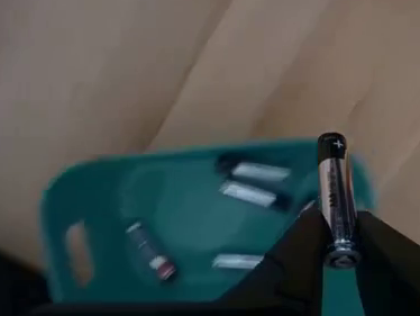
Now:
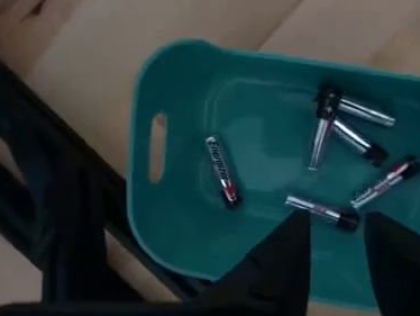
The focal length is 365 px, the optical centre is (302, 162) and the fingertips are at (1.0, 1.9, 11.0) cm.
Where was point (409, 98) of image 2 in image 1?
[297, 153]
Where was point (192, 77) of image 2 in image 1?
[96, 181]
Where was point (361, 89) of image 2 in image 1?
[252, 154]
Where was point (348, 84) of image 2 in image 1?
[243, 153]
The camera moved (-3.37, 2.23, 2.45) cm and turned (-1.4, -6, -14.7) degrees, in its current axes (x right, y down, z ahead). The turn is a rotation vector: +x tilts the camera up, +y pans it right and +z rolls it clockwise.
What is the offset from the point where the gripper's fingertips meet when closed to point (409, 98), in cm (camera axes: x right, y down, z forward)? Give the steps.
Same point in image 1: (297, 153)
Lens distortion: small
Corrected for the turn = (297, 153) rotated by (1.4, 6, 14.7) degrees = (339, 148)
Parallax in x = 339 − 409 = -70 px
Pixels from centre = 339 − 302 = 37 px
Depth = (focal length × move right − pixels from centre × move ahead) / parallax = (365 × (-3.37) − 37 × 2.45) / (-70) = (-1230.05 − 90.65) / (-70) = -1320.7 / (-70) = 18.9 cm
Right of the camera = (x − centre x) × depth / focal length = (409 − 302) × 18.9 / 365 = 5.5 cm
Down from the camera = (y − centre y) × depth / focal length = (98 − 162) × 18.9 / 365 = -3.3 cm
From the fingertips = (right, down, depth) − fingertips = (5.5, -3.3, 18.9) − (1.0, 1.9, 11.0) = (4.5, -5.2, 7.9) cm
Would the fingertips close on that exact spot? no
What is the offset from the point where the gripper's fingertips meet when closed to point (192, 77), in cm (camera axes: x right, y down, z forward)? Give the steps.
Same point in image 1: (96, 181)
Lens distortion: small
Corrected for the turn = (96, 181) rotated by (1.4, 6, 14.7) degrees = (146, 126)
Parallax in y = 126 − 77 = 49 px
Pixels from centre = 126 − 162 = -36 px
Depth = (focal length × move down − pixels from centre × move ahead) / parallax = (365 × 2.23 − (-36) × 2.45) / 49 = (813.95 − (-88.2)) / 49 = 902.15 / 49 = 18.4 cm
Right of the camera = (x − centre x) × depth / focal length = (192 − 302) × 18.4 / 365 = -5.5 cm
Down from the camera = (y − centre y) × depth / focal length = (77 − 162) × 18.4 / 365 = -4.3 cm
From the fingertips = (right, down, depth) − fingertips = (-5.5, -4.3, 18.4) − (1.0, 1.9, 11.0) = (-6.5, -6.2, 7.4) cm
Would the fingertips close on that exact spot? no
